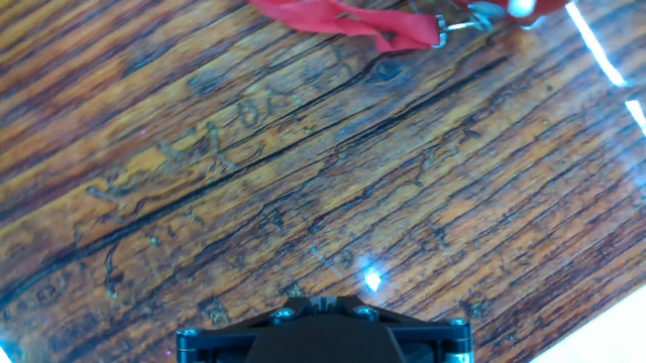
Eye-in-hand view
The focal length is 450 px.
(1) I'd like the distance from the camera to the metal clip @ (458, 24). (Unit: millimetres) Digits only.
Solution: 426
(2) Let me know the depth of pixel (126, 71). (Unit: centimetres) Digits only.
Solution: 43.0
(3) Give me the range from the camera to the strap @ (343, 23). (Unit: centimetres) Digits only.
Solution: 42.0
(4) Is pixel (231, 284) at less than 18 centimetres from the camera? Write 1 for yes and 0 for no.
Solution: 0
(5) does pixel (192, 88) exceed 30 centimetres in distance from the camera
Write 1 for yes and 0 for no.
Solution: 1
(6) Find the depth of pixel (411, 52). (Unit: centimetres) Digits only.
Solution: 43.8
